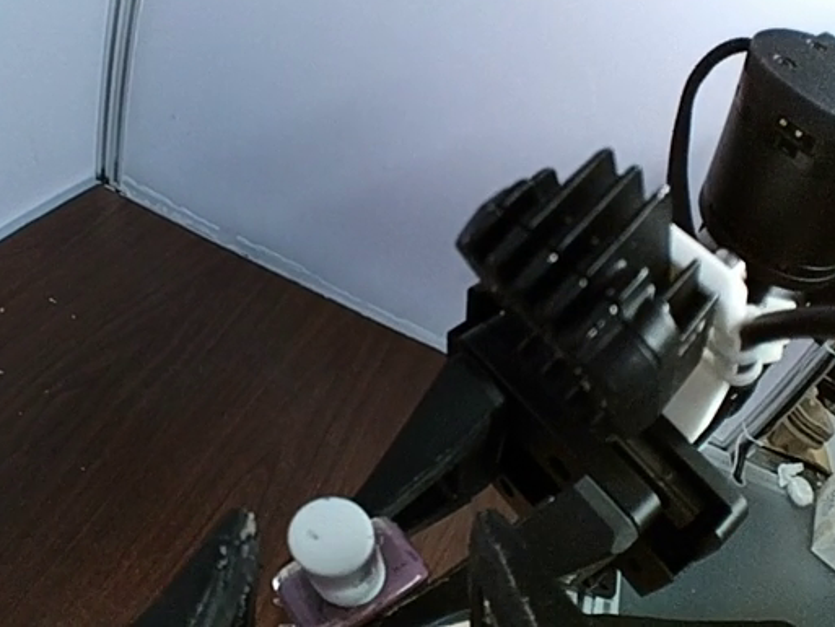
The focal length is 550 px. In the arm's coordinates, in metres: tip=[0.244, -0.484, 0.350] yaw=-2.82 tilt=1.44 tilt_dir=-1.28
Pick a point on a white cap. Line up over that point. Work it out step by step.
White cap: at (332, 541)
Spot straight below the gripper: (365, 537)
Gap right in the picture: about -0.006 m
Gap up in the picture: about -0.002 m
Picture right, in the arm's axes = (cos(yaw), sin(yaw)) = (cos(-2.82), sin(-2.82)) = (-0.949, -0.316)
Picture up, in the arm's axes = (-sin(yaw), cos(yaw)) = (0.316, -0.949)
Move = gap right * picture right + gap up * picture up = -0.006 * (-0.949, -0.316) + (-0.002) * (0.316, -0.949) = (0.005, 0.004) m
Goal = tip + move = (0.244, -0.484) + (0.005, 0.004) = (0.249, -0.480) m
Distance to move = sqrt(0.005^2 + 0.004^2) = 0.006 m
Lined up to begin with (within 0.02 m)? 0.006 < 0.02, so yes
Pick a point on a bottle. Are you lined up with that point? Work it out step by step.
Bottle: at (354, 565)
Spot straight below the gripper: (365, 537)
Gap right in the picture: about -0.002 m
Gap up in the picture: about -0.007 m
Picture right, in the arm's axes = (cos(yaw), sin(yaw)) = (cos(-2.82), sin(-2.82)) = (-0.949, -0.316)
Picture up, in the arm's axes = (-sin(yaw), cos(yaw)) = (0.316, -0.949)
Move = gap right * picture right + gap up * picture up = -0.002 * (-0.949, -0.316) + (-0.007) * (0.316, -0.949) = (0.000, 0.007) m
Goal = tip + move = (0.244, -0.484) + (0.000, 0.007) = (0.244, -0.477) m
Distance to move = sqrt(0.000^2 + 0.007^2) = 0.007 m
Lined up (within 0.02 m)? 0.007 < 0.02, so yes
